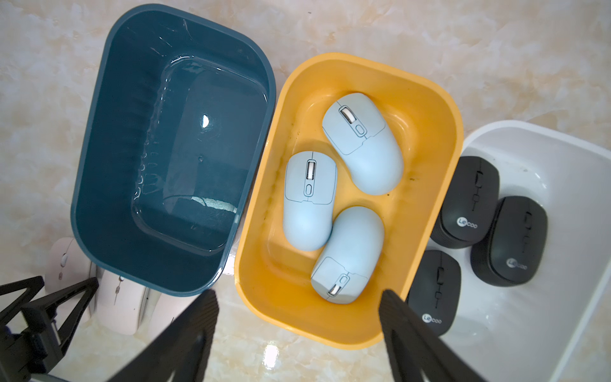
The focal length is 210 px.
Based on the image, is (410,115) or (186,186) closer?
(410,115)

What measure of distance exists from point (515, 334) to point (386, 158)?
9.35 inches

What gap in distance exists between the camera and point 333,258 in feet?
0.753

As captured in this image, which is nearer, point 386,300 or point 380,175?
point 386,300

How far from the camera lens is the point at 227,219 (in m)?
0.264

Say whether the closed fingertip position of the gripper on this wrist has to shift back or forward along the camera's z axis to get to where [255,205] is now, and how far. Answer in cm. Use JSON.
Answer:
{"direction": "forward", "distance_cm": 10.6}

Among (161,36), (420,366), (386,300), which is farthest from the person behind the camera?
(161,36)

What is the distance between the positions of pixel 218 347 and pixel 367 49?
0.397m

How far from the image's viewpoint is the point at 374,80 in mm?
200

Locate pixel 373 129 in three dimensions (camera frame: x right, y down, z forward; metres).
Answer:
(0.073, -0.051, 0.211)

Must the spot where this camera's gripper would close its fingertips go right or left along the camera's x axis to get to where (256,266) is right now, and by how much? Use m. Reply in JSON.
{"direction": "left", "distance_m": 0.051}

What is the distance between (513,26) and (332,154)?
0.235 meters

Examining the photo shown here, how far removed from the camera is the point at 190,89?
0.824ft

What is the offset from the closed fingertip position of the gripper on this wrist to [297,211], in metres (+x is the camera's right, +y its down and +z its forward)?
(-0.003, -0.025, 0.129)

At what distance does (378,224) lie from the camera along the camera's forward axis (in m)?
0.238

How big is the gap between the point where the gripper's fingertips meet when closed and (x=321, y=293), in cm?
16.5

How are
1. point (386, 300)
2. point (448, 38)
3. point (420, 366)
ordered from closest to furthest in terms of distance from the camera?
1. point (420, 366)
2. point (386, 300)
3. point (448, 38)

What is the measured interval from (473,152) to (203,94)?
1.034 ft

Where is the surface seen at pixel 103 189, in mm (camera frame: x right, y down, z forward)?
(-200, 5, 218)

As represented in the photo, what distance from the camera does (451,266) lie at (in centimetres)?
24.0

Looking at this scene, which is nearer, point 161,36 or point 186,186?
point 161,36

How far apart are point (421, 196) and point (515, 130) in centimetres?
9.2

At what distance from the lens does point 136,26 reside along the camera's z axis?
0.188 m

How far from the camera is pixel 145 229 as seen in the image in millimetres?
258

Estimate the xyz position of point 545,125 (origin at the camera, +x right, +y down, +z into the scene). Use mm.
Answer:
(277, -62, 240)

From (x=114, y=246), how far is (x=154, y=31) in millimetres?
203

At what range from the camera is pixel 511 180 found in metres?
0.244
